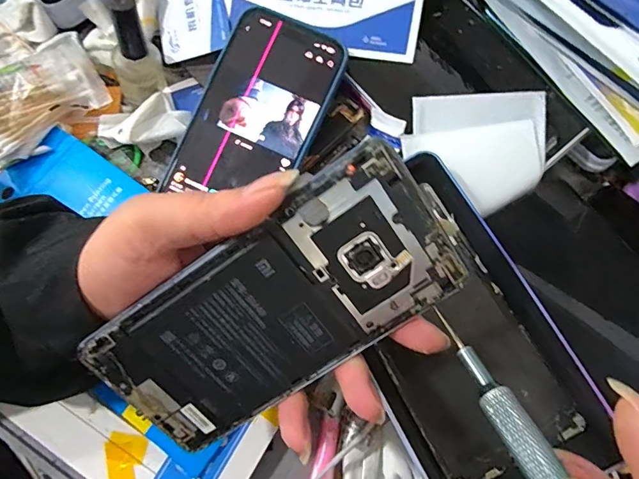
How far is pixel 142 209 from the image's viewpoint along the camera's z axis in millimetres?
159

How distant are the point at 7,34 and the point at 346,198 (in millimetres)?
328

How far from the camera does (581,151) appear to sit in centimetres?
27.8

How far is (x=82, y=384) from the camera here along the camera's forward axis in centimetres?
20.4

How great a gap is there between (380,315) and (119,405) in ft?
0.56

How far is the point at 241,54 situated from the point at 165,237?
0.17m

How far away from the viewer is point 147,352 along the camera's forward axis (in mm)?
178

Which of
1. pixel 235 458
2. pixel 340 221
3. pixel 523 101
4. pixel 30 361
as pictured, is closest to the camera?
pixel 340 221

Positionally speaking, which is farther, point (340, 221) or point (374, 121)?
point (374, 121)

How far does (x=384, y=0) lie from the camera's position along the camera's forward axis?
28.6cm

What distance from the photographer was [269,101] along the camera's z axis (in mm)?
281

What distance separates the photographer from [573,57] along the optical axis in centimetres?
24.7

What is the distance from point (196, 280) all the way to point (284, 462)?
14.1cm

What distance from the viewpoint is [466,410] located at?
222mm

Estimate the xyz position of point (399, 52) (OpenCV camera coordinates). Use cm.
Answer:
(5.5, -13.1, 29.0)

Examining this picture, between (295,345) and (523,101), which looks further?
(523,101)

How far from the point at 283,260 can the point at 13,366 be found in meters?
0.13

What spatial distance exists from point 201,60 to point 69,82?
3.65 inches

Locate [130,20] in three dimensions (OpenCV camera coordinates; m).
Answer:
(-0.120, -0.139, 0.264)

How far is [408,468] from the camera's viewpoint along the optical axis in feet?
0.79

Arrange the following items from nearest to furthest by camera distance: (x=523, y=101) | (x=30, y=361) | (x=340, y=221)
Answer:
(x=340, y=221) → (x=30, y=361) → (x=523, y=101)

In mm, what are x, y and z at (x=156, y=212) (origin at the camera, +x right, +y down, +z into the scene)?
(-62, -10, 157)

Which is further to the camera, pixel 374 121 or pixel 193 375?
pixel 374 121
